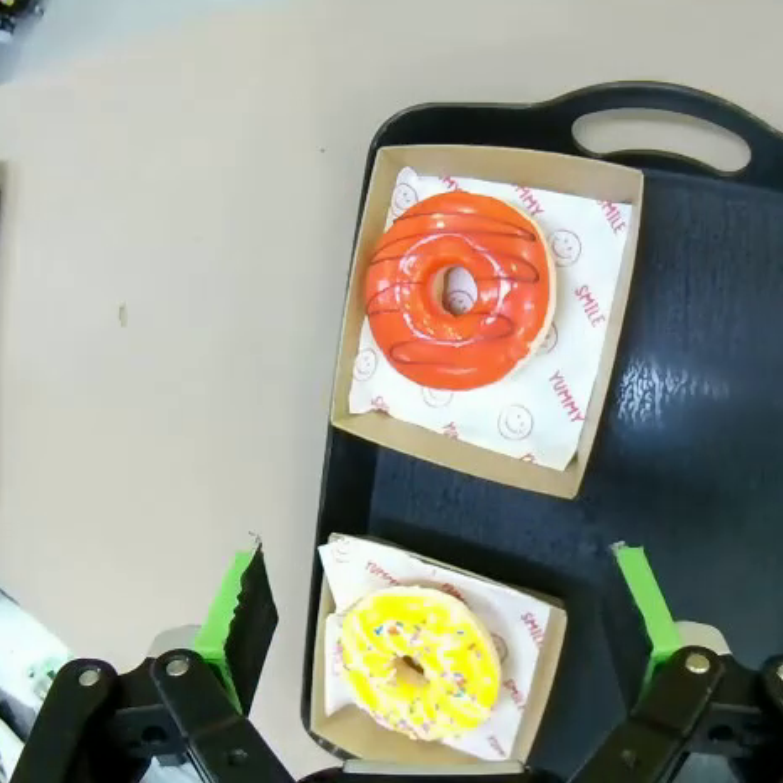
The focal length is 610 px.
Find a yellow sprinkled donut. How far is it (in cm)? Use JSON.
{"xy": [420, 657], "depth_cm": 26.9}
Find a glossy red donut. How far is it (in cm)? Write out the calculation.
Position in the image: (441, 348)
Edge pixels: (460, 192), (460, 388)
Apparent span = 388 − 192 = 196 px
True span ≈ 7.8 cm
Distance = focal length × true span / apparent span = 610 × 7.8 / 196 = 24.3 cm
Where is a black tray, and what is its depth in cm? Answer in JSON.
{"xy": [777, 372], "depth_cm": 23.2}
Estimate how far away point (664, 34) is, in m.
0.22
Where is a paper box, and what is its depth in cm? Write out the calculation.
Position in the image: (521, 167)
Edge pixels: (451, 468), (516, 150)
Apparent span = √((516 − 451)² + (468 − 150)²) = 325 px
True span ≈ 13.1 cm
Distance = focal length × true span / apparent span = 610 × 13.1 / 325 = 24.6 cm
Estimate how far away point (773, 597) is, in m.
0.25
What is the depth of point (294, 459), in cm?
30.8
